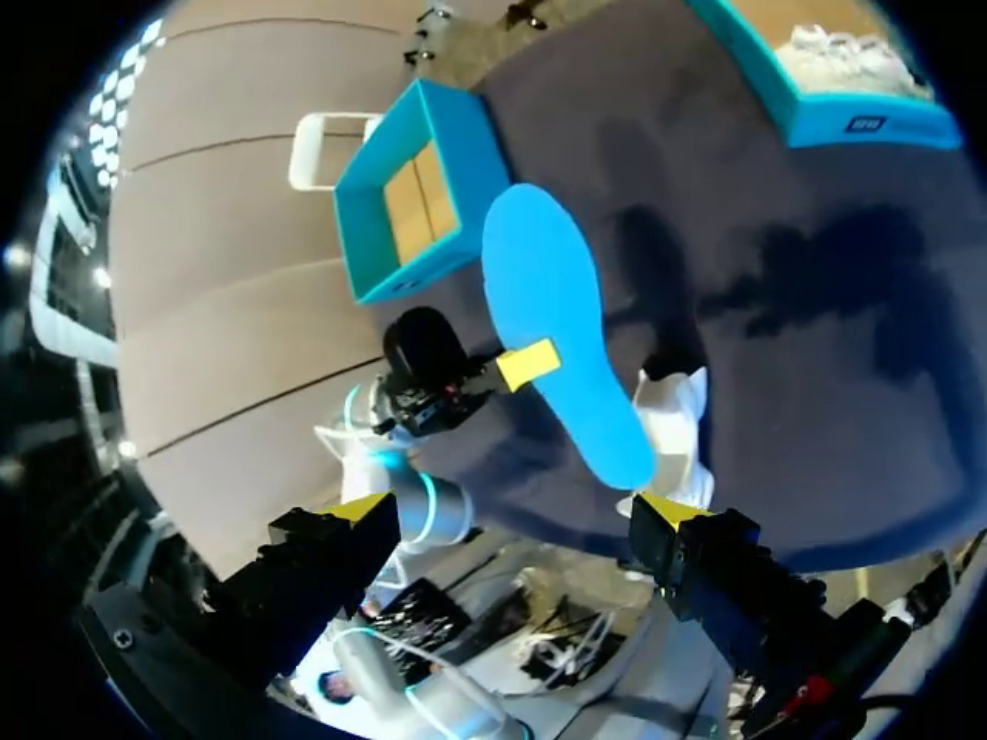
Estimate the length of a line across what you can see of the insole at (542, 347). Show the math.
Real size ~ 7.5 cm
Endpoints: (499, 362), (601, 329)
Apparent size = sqrt((601 - 499)**2 + (362 - 329)**2) = 107 px
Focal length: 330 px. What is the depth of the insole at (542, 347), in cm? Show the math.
Depth = focal length * real size / apparent size = 330 * 7.5 / 107 = 23.1 cm
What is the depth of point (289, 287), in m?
1.36
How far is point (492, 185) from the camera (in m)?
0.42
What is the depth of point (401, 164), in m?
0.58
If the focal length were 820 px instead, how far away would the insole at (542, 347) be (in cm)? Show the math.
Depth = focal length * real size / apparent size = 820 * 7.5 / 107 = 57.5 cm
